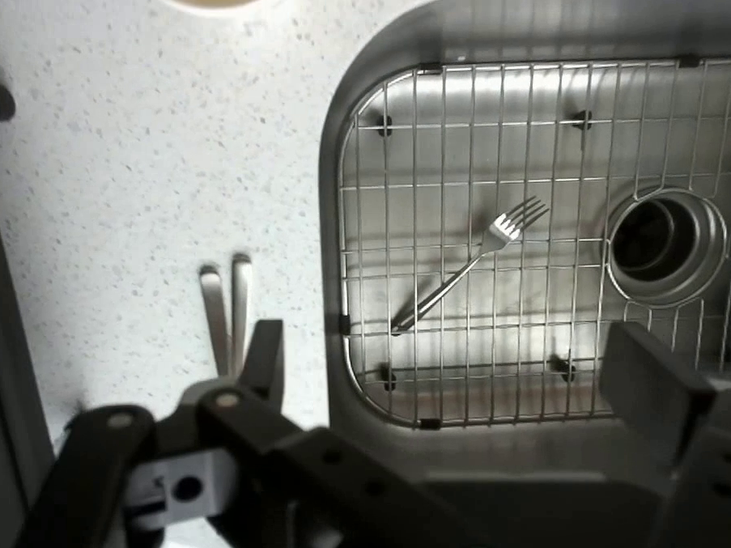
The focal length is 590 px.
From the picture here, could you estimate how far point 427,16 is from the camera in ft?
1.195

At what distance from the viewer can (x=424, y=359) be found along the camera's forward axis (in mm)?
625

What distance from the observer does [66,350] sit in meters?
0.350

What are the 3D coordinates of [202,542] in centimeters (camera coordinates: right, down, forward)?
(-10.9, 18.0, 38.9)

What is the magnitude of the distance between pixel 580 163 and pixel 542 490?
0.543 meters

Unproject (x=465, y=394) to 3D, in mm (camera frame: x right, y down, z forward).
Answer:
(106, 128, 637)

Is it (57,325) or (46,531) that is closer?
(46,531)

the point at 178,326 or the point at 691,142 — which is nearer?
the point at 178,326

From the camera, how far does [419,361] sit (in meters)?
0.624

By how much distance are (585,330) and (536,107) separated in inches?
9.48

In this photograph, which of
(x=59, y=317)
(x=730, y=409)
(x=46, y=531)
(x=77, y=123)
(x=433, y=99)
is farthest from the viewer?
(x=433, y=99)

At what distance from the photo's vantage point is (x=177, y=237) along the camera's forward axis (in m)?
0.342

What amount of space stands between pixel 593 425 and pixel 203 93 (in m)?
0.534

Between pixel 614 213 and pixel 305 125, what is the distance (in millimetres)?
393

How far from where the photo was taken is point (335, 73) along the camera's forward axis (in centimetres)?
33.0

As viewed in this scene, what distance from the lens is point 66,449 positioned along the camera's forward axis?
0.097 m

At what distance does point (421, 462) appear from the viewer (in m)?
0.593

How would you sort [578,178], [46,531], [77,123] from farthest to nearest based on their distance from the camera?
[578,178], [77,123], [46,531]

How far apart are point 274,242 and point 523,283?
1.140 feet

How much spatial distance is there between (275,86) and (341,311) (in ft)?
0.979

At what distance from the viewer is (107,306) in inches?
13.65

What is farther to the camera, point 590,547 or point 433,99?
point 433,99

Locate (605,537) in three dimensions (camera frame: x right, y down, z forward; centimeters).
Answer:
(3.4, 3.7, 8.6)
